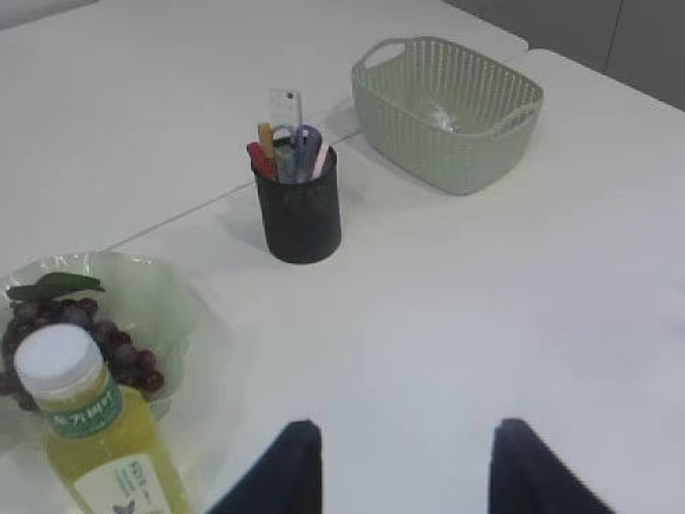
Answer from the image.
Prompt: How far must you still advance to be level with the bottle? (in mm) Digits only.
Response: 238

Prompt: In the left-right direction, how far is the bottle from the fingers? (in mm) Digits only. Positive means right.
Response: -172

